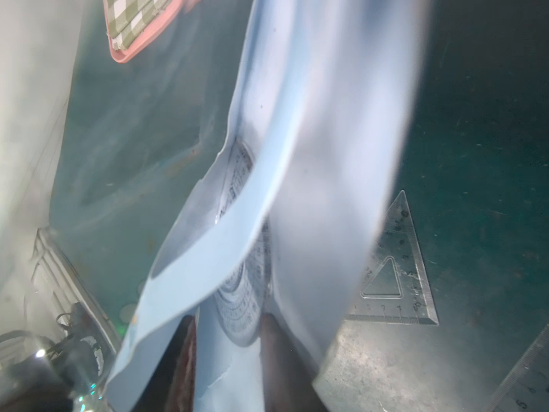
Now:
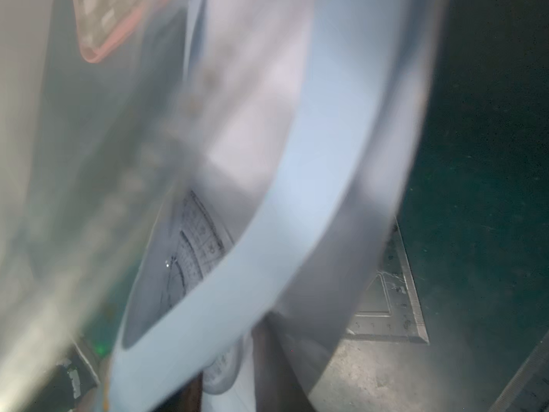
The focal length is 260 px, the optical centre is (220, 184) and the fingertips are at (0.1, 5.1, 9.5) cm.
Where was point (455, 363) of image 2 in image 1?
[464, 343]
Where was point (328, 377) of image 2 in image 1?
[339, 357]
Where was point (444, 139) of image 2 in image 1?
[455, 129]
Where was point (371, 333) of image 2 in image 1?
[382, 314]
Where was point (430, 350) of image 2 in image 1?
[439, 330]
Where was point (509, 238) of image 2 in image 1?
[519, 223]
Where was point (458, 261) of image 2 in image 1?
[468, 245]
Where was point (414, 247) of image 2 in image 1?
[425, 232]
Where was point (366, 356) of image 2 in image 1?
[377, 337]
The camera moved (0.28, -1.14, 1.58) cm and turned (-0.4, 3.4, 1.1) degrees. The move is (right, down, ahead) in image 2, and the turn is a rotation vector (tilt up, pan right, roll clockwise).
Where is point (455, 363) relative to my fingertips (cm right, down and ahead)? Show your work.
Match in image 1: (464, 343)
Lens distortion: small
With the camera's turn undone = (464, 343) rotated by (0.4, -3.4, -1.1) degrees = (438, 328)
Shift in y = 328 - 363 = -35 px
Pixels from centre = 328 - 184 = 144 px
Depth = (focal length * move down - pixels from centre * move ahead) / shift = (260 * (-1.14) - 144 * 1.58) / (-35) = (-296.4 - 227.52) / (-35) = -523.92 / (-35) = 15.0 cm
Right of the camera ~ 13.6 cm
Down from the camera ~ 9.7 cm
Offset = (right, down, depth) - fingertips = (13.6, 9.7, 15.0) - (0.1, 5.1, 9.5) = (13.5, 4.6, 5.5) cm
Between the fingers? no
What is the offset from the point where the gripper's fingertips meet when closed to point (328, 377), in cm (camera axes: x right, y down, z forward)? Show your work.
Match in image 1: (339, 357)
Lens distortion: small
With the camera's turn undone = (339, 357) rotated by (0.4, -3.4, -1.1) degrees = (323, 348)
Shift in y = 348 - 377 = -29 px
Pixels from centre = 348 - 184 = 164 px
Depth = (focal length * move down - pixels from centre * move ahead) / shift = (260 * (-1.14) - 164 * 1.58) / (-29) = (-296.4 - 259.12) / (-29) = -555.52 / (-29) = 19.2 cm
Right of the camera ~ 7.9 cm
Down from the camera ~ 13.4 cm
Offset = (right, down, depth) - fingertips = (7.9, 13.4, 19.2) - (0.1, 5.1, 9.5) = (7.8, 8.3, 9.7) cm
Between the fingers? no
